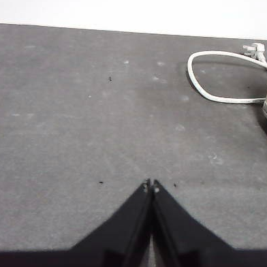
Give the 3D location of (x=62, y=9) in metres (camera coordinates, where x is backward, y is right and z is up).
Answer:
(-0.716, -0.162, 0.283)

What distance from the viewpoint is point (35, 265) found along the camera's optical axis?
0.181ft

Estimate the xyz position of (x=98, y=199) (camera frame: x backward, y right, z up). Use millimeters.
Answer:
(-288, -32, -61)

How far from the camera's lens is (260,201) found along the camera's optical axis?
0.968 feet

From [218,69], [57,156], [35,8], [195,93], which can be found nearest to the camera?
[57,156]

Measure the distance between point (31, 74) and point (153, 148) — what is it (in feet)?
0.862

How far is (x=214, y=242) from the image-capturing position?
0.266 feet

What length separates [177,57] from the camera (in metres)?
0.620

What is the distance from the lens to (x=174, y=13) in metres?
0.729

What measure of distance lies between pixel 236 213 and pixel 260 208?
2.7 cm

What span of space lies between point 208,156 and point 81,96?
0.208 m

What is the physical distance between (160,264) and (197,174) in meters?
0.229

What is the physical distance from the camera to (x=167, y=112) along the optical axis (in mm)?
431

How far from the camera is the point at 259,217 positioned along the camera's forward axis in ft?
0.916

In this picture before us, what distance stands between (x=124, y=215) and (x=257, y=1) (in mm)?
770

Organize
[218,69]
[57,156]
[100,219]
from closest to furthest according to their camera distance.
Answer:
[100,219] → [57,156] → [218,69]

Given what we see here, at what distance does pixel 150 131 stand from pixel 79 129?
0.289 feet

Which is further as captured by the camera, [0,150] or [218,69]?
[218,69]

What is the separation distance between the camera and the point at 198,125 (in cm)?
40.6

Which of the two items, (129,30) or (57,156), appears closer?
(57,156)

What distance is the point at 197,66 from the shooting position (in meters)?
0.583

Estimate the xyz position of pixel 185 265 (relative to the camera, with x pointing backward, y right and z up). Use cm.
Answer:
(-6.8, 1.1, -2.9)

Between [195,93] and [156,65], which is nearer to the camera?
[195,93]
